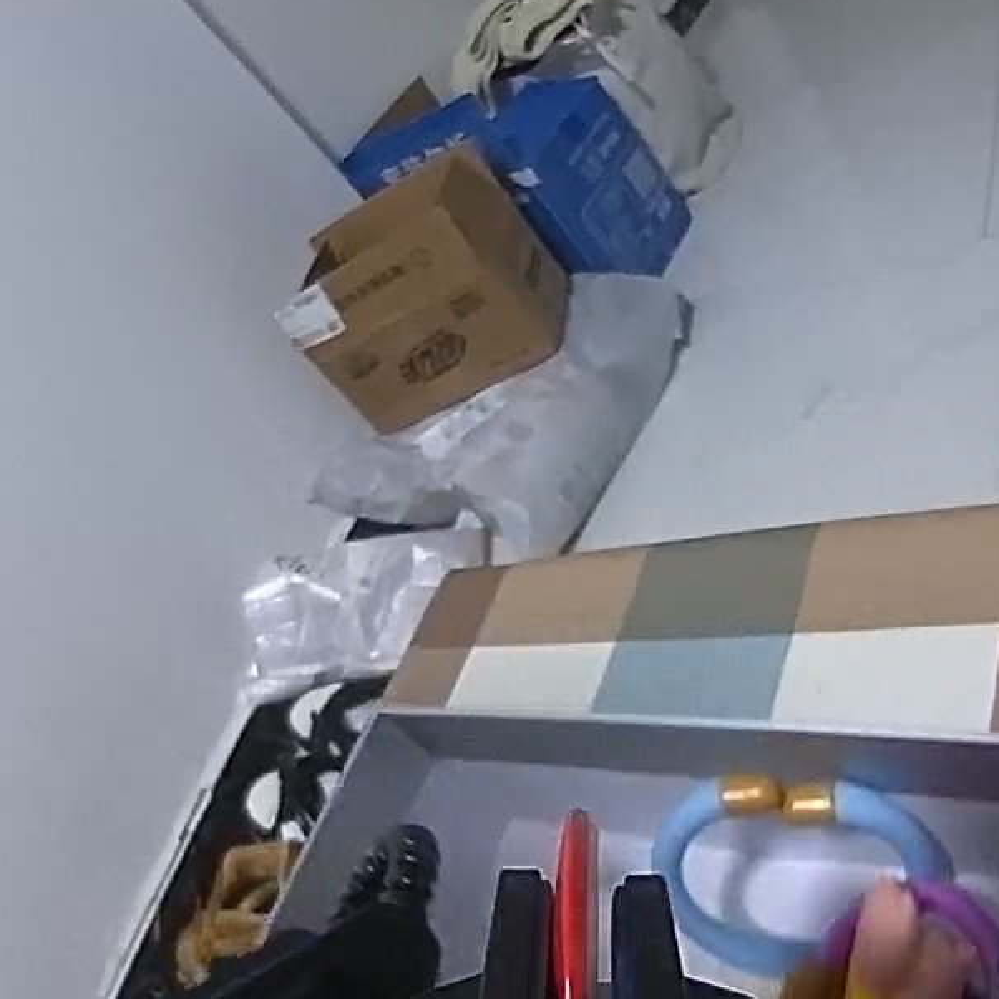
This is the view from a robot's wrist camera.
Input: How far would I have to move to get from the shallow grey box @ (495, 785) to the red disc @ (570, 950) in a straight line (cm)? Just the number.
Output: 17.6
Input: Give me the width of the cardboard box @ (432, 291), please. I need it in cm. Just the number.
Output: 29.1
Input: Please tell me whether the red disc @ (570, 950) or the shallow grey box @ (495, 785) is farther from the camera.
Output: shallow grey box
